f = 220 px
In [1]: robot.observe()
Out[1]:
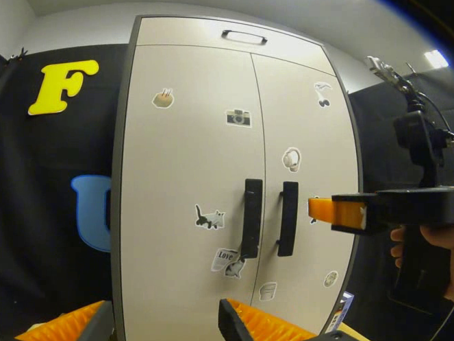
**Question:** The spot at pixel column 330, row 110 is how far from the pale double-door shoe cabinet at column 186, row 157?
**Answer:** 14.2 in or so.

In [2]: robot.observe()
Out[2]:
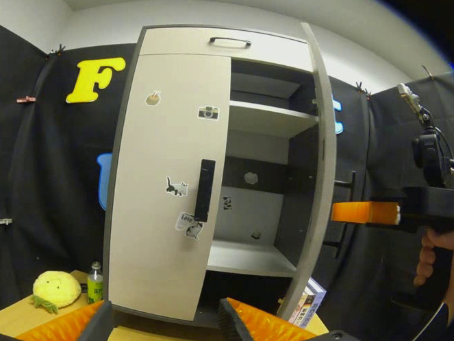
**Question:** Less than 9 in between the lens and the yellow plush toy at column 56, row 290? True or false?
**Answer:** false

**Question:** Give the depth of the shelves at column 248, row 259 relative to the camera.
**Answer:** 22.6 in, roughly.

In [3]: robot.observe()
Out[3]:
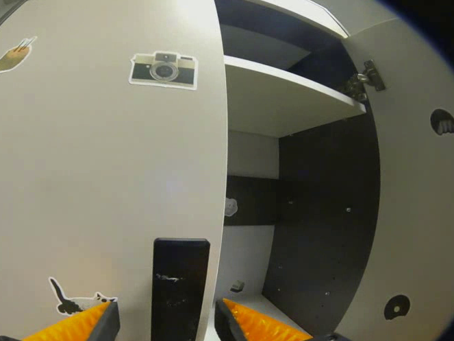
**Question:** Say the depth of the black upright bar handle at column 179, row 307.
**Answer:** That's 3.9 in.

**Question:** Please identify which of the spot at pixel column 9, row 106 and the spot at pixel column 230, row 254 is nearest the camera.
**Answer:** the spot at pixel column 9, row 106

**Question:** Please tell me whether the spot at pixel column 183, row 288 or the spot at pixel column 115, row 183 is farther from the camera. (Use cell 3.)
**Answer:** My answer is the spot at pixel column 115, row 183.

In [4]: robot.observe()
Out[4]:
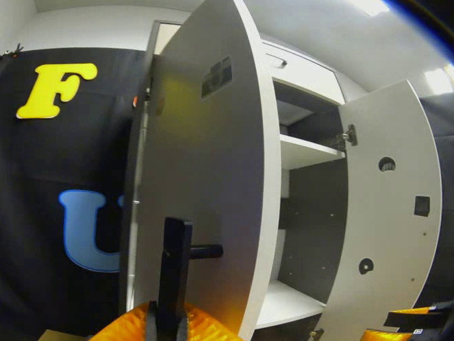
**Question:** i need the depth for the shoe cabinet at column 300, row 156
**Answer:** 22.5 in.

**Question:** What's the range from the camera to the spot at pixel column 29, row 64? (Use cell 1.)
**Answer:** Estimated at 23.2 in.

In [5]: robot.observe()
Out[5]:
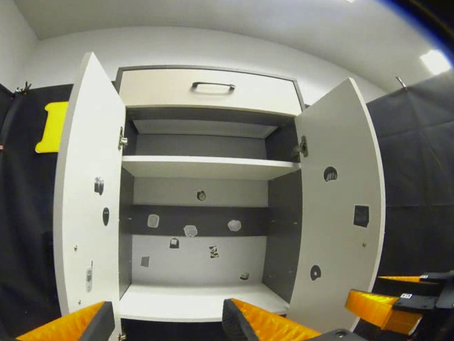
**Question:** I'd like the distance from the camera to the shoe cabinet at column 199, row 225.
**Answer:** 29.5 in or so.

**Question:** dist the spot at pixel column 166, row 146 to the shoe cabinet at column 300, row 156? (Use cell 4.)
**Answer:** Around 16.4 in.

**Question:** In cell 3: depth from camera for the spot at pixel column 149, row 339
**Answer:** The depth is 4.7 in.

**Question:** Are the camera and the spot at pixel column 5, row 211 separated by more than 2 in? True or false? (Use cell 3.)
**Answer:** true

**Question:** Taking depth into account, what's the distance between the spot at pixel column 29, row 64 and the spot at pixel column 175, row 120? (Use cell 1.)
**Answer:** It's about 36.9 in.

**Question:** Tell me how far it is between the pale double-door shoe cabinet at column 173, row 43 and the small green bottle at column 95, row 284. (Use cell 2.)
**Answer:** Around 35.5 in, point to point.

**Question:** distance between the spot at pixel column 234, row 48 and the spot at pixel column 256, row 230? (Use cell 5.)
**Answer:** Best guess: 45.7 in.

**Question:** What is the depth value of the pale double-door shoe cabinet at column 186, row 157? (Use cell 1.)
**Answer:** 14.5 in from the camera.

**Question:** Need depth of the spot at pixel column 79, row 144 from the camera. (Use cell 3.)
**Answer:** Looks like 4.7 in.

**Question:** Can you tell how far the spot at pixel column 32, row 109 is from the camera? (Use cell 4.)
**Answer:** The spot at pixel column 32, row 109 sits about 20.7 in away.

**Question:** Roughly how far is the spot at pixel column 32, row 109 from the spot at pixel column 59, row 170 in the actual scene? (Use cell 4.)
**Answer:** Somewhere around 12.0 in.

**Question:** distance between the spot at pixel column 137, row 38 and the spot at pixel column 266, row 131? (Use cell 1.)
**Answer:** Roughly 14.5 in in a straight line.

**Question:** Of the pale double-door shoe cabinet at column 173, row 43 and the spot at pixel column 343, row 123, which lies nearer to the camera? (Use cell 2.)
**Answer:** The pale double-door shoe cabinet at column 173, row 43 is the nearer one.

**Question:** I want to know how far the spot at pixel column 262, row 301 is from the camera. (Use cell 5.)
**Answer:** 21.9 in or so.

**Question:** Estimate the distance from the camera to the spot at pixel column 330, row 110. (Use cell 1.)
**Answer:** The spot at pixel column 330, row 110 sits about 18.2 in away.

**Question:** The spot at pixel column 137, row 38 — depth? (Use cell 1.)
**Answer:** Estimated at 15.5 in.

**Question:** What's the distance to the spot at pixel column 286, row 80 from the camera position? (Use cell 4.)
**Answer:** I'd say 18.2 in.

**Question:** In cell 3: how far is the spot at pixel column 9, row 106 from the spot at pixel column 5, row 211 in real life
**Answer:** Estimated: 3.8 in.

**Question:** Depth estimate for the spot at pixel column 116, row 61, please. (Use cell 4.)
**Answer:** 28.1 in, roughly.

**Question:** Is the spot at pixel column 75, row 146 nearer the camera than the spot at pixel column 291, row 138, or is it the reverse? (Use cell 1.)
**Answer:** The spot at pixel column 291, row 138 is in front.

